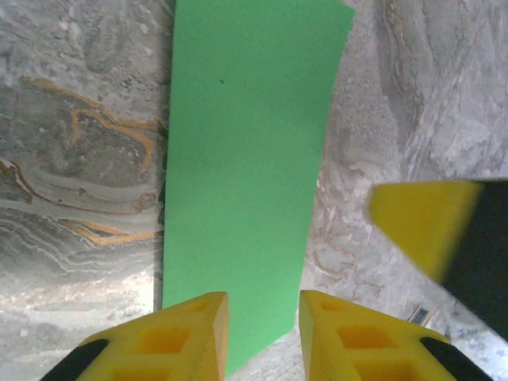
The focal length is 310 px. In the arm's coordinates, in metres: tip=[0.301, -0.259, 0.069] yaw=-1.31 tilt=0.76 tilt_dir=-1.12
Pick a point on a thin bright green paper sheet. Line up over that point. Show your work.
Thin bright green paper sheet: pixel (256, 61)
Where the gripper would land: (173, 245)
Gap right in the picture ~ 0.045 m
Gap up in the picture ~ 0.074 m
Picture right, in the arm's axes = (cos(yaw), sin(yaw)) = (cos(-1.31), sin(-1.31)) = (0.258, -0.966)
Picture up, in the arm's axes = (-sin(yaw), cos(yaw)) = (0.966, 0.258)
Move = gap right * picture right + gap up * picture up = 0.045 * (0.258, -0.966) + 0.074 * (0.966, 0.258) = (0.083, -0.024) m
Target = tip + move = (0.301, -0.259) + (0.083, -0.024) = (0.384, -0.283) m
Distance to move = sqrt(0.083**2 + (-0.024)**2) = 0.086 m
Lined up already (within 0.02 m)? 0.086 >= 0.02, so no
